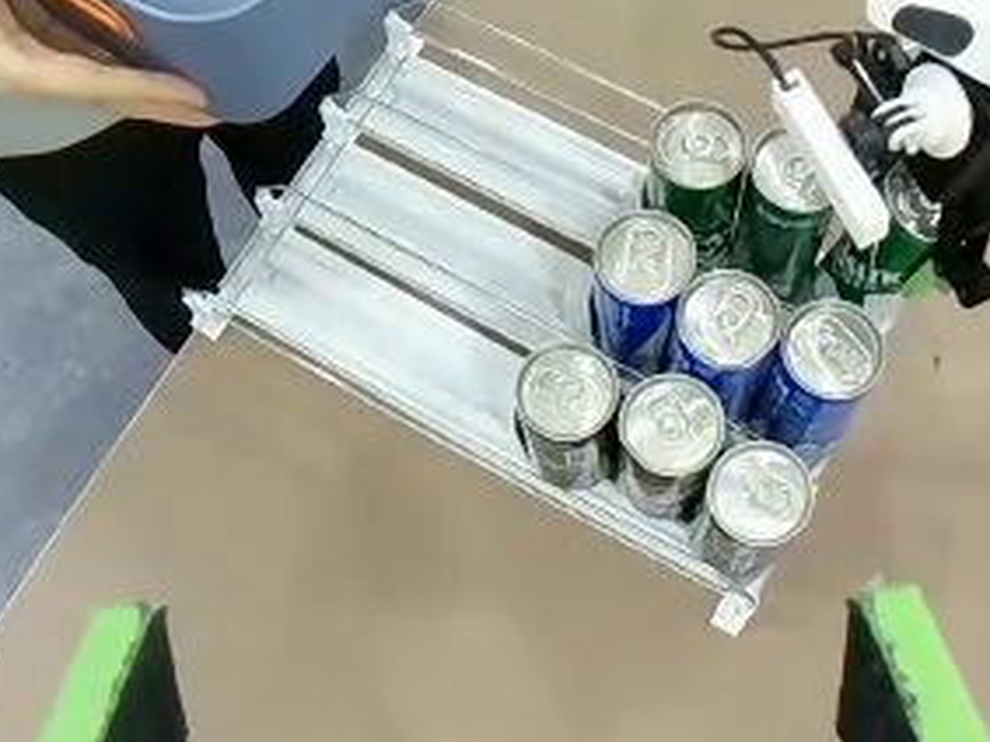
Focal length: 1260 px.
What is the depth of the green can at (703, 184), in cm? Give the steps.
Actual size ~ 4.7 cm
Edges: (647, 178), (738, 188)
Size in pixels = sqrt((738 - 647)**2 + (188 - 178)**2) = 92 px
Distance = focal length * actual size / size in pixels = 1260 * 4.7 / 92 = 64.4 cm
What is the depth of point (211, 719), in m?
0.674
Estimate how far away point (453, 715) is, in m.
0.669
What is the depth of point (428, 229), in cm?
78.6
